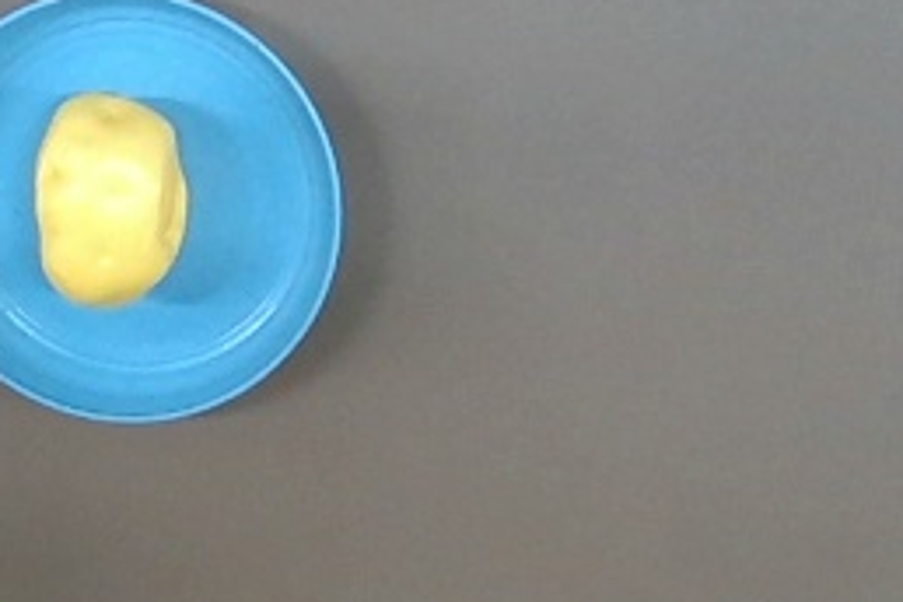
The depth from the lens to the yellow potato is 22 inches.
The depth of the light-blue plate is 24 inches.
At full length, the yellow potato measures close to 4 inches.
